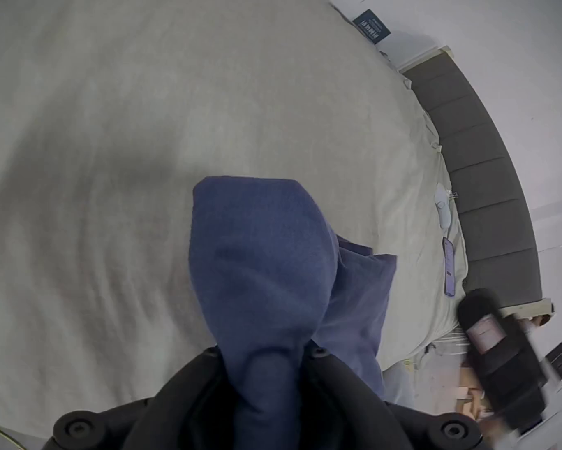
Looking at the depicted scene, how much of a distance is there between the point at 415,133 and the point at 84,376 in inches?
31.61

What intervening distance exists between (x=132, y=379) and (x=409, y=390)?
17.26 inches

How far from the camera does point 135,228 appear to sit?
0.406ft

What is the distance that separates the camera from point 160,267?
0.129m

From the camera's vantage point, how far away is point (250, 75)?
0.215 m

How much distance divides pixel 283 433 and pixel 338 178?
0.257 metres

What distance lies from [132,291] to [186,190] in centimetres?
7.6

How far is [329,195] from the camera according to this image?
0.254 metres

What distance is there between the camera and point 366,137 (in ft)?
1.168

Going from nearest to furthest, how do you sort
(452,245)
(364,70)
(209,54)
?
(209,54), (364,70), (452,245)

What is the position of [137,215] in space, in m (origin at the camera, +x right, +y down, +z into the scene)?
(-0.088, -0.007, 0.126)

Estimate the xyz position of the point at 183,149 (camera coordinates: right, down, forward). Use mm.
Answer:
(-71, -56, 155)

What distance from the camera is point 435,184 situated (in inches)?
22.99

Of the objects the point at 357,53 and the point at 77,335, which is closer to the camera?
the point at 77,335

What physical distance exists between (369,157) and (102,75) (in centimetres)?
35.4

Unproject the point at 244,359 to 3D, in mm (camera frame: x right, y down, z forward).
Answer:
(-14, 55, 85)

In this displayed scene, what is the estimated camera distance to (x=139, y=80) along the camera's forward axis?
13.8 centimetres

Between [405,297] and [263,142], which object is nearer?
[263,142]

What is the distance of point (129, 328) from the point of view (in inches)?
4.24

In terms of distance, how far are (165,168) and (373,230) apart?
26.2 centimetres

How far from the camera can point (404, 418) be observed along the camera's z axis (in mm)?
50

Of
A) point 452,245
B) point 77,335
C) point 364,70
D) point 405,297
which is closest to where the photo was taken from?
point 77,335

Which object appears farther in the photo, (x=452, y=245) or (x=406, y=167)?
(x=452, y=245)
